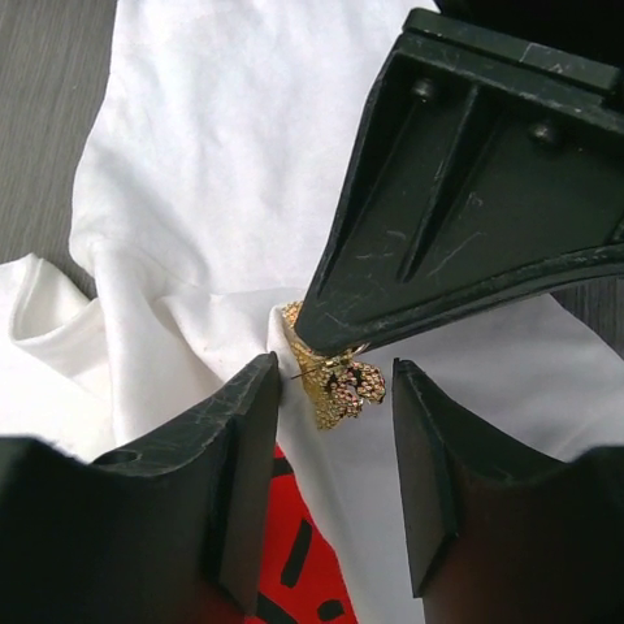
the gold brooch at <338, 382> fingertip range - 3 mm
